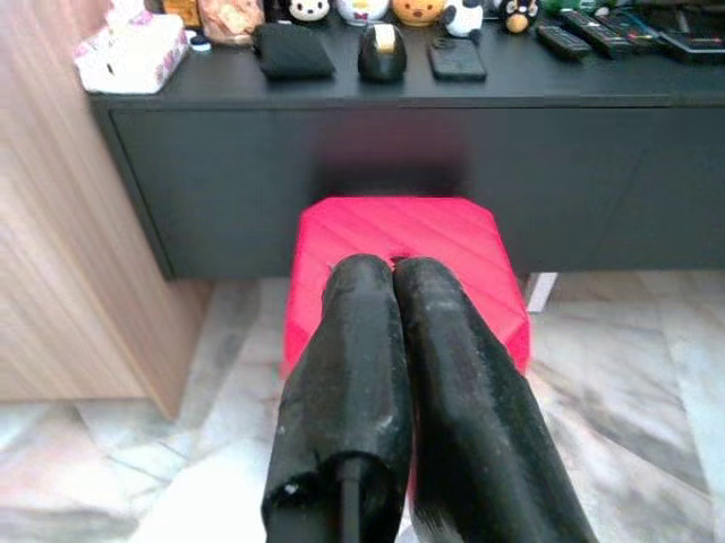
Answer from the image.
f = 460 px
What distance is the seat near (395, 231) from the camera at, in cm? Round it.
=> Maybe 58 cm.
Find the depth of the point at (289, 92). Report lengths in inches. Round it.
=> Depth: 24 in.
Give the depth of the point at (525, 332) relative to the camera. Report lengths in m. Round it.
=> Estimated at 0.48 m.
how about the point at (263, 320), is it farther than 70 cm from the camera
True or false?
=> True.
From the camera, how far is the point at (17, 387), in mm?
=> Maybe 759 mm.
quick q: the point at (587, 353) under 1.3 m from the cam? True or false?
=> True.
